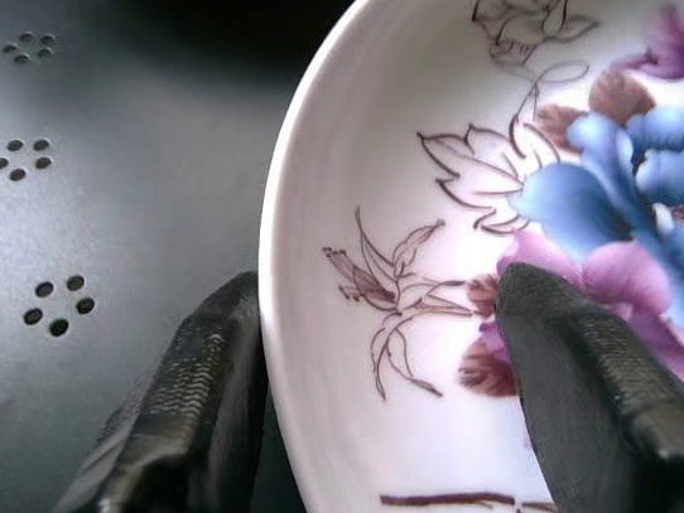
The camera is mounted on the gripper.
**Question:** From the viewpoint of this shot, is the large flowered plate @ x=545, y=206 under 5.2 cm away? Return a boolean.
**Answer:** false

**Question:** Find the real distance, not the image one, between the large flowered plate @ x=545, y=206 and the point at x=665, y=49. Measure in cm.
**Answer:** 5.3

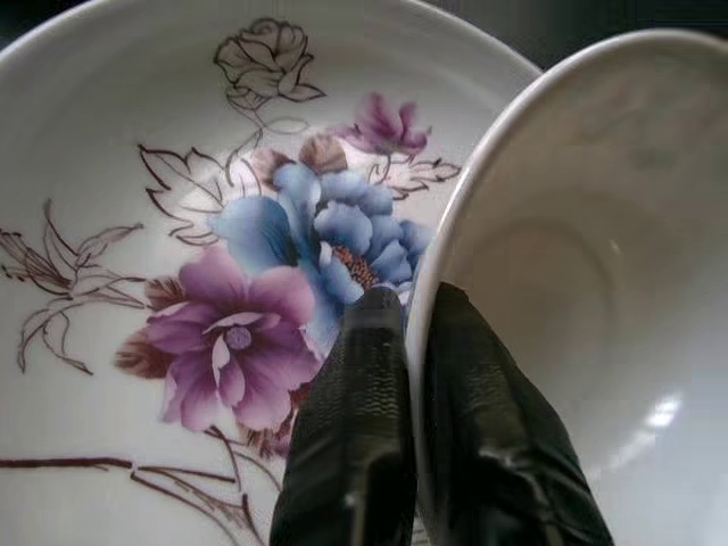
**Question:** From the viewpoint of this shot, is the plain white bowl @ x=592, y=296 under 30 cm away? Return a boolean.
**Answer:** true

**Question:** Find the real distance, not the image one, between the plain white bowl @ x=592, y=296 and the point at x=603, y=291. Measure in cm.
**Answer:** 0.4

